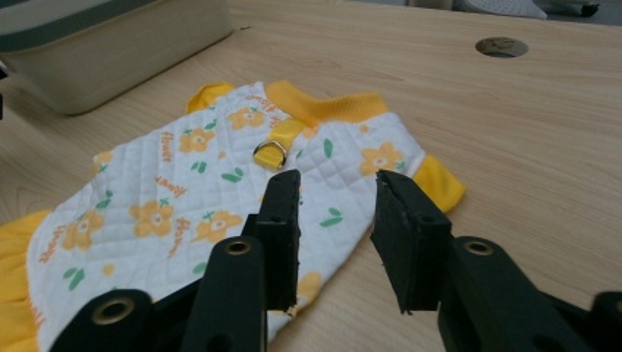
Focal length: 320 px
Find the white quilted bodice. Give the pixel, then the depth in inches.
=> (x=220, y=198), 8 inches
